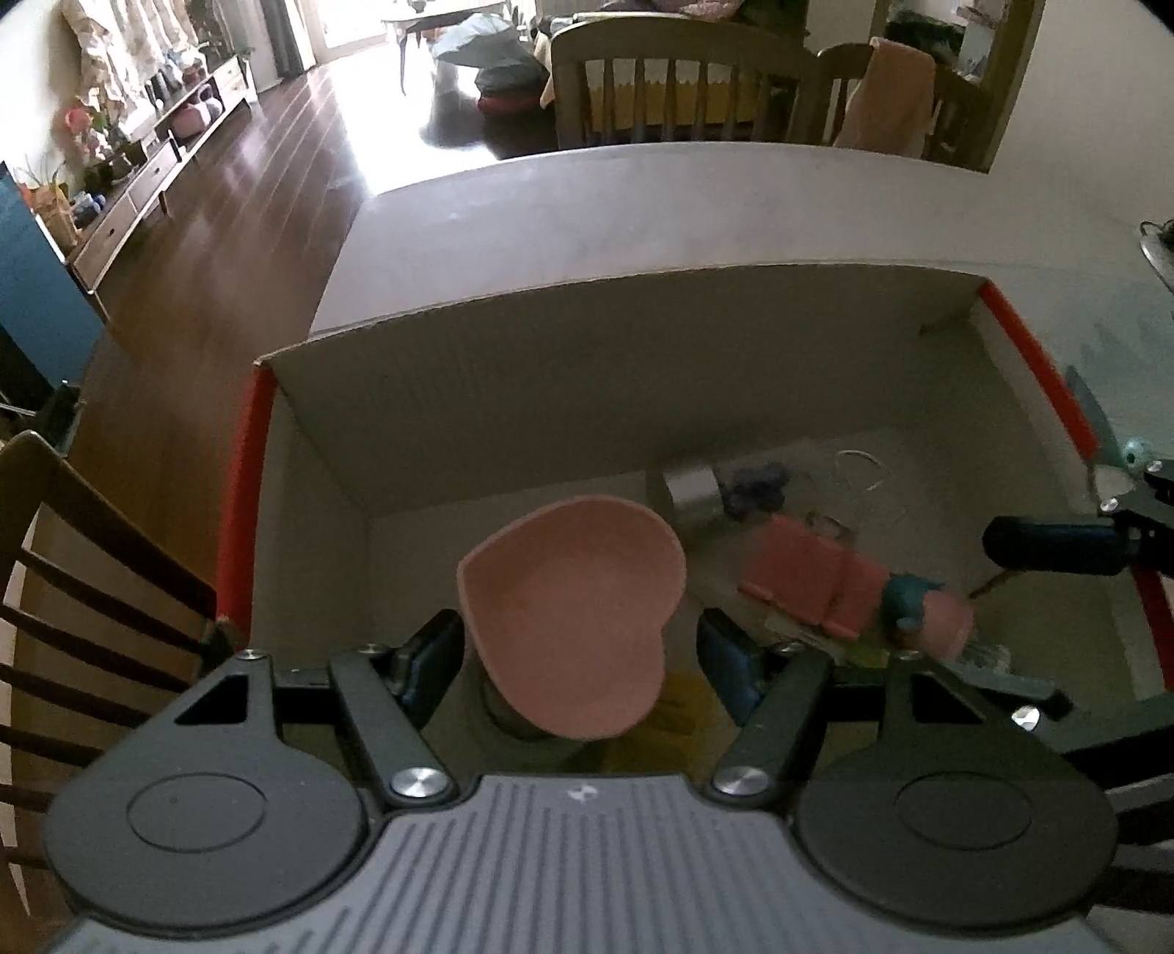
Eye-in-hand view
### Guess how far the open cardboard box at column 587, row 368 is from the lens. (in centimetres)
Its depth is about 19.2 cm.

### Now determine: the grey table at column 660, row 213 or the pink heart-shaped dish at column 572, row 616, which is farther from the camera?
Farther: the grey table

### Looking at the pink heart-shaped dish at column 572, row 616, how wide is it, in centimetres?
That'd be about 6.4 cm.

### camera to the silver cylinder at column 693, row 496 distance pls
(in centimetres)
Estimated at 20.5 cm.

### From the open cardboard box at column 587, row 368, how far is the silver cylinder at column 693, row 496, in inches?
That's roughly 2.5 in.

